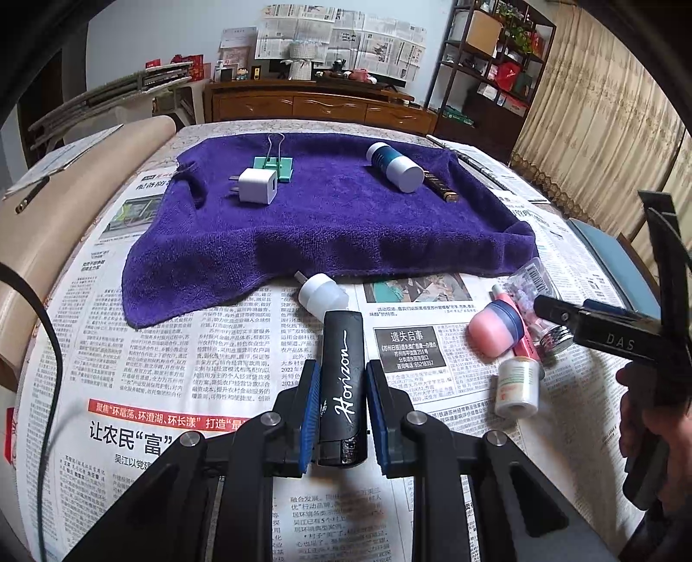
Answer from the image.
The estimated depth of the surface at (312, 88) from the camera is 4.9 ft.
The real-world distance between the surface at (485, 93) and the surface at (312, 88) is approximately 5.1 ft.
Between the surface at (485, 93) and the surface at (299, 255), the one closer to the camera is the surface at (299, 255).
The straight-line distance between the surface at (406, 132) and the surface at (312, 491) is 7.7 ft.
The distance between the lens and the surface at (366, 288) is 0.6 ft.
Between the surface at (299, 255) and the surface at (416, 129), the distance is 7.4 ft.
